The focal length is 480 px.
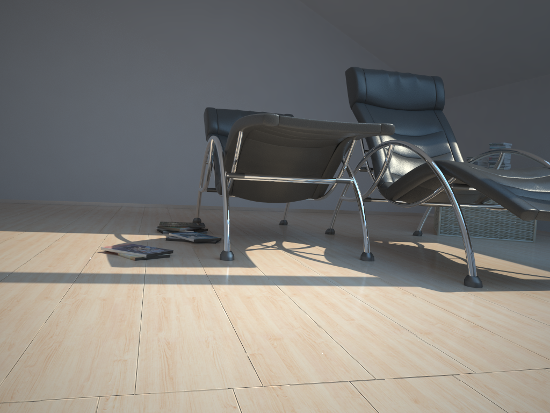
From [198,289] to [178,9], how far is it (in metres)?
4.47

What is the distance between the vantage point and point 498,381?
1.05m

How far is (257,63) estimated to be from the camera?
5.61 meters

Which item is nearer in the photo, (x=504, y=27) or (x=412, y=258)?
(x=412, y=258)

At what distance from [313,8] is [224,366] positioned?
5388 millimetres

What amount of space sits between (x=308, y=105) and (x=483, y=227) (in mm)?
2697

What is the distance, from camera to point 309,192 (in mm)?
3096

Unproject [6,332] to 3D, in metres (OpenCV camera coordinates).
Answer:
(-0.68, 0.32, 1.20)

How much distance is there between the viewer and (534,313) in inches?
64.6

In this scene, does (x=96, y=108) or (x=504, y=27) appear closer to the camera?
(x=504, y=27)

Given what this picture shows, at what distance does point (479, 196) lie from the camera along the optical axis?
2.87 metres

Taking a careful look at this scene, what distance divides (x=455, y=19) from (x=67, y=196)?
14.2 ft

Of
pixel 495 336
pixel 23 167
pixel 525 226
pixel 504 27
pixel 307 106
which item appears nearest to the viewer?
pixel 495 336

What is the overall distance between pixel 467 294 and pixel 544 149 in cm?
327

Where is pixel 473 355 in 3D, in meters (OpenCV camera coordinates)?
(0.50, 0.38, 1.20)

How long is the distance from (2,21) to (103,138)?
153 cm

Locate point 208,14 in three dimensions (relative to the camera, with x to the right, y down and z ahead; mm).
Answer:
(-757, -2190, 5433)

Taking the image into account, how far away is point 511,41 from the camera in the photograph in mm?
4305

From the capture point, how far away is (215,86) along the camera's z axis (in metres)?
5.51

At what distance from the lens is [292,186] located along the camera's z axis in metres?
2.99

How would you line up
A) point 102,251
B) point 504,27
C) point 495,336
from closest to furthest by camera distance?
point 495,336, point 102,251, point 504,27

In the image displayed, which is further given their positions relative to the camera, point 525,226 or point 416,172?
point 525,226

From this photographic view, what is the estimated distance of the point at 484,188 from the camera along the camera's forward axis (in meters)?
2.07
